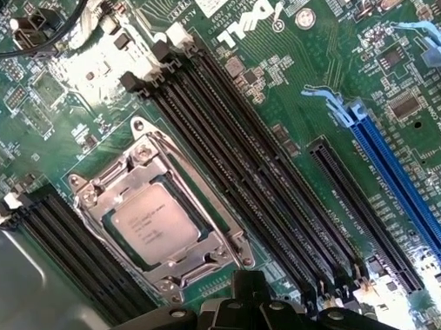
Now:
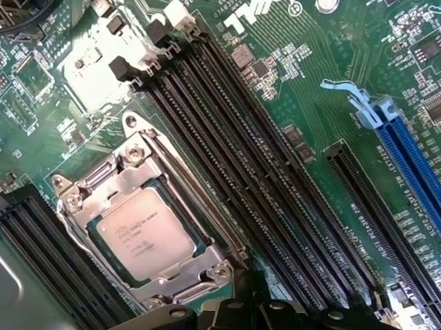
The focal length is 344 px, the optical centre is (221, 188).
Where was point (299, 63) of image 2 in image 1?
[283, 72]
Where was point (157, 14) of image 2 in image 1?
[159, 33]
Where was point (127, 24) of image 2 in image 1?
[132, 40]
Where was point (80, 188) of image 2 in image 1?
[95, 186]
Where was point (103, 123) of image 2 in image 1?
[113, 128]
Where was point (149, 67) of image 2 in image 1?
[154, 79]
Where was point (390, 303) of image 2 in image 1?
[369, 273]
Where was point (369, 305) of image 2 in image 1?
[350, 275]
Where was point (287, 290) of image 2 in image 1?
[281, 266]
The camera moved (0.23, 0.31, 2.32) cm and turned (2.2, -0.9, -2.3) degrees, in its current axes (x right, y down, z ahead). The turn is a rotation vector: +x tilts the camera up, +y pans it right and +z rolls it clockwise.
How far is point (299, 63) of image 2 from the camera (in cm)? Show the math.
Same point in image 1: (283, 72)
Lens distortion: small
Without the rotation = (283, 72) rotated by (-2.2, 0.9, 2.3) degrees = (292, 89)
Shift in y = 89 - 63 = 26 px
Pixels from centre = 89 - 188 = -99 px
Depth = (focal length · move down - pixels from centre · move ahead) / shift = (344 · 0.31 - (-99) · 2.32) / 26 = (106.64 - (-229.68)) / 26 = 336.32 / 26 = 12.9 cm
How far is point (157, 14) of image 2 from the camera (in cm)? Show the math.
Same point in image 1: (159, 33)
Lens distortion: small
Without the rotation = (159, 33) rotated by (-2.2, 0.9, 2.3) degrees = (171, 47)
Shift in y = 47 - 14 = 33 px
Pixels from centre = 47 - 188 = -141 px
Depth = (focal length · move down - pixels from centre · move ahead) / shift = (344 · 0.31 - (-141) · 2.32) / 33 = (106.64 - (-327.12)) / 33 = 433.76 / 33 = 13.1 cm
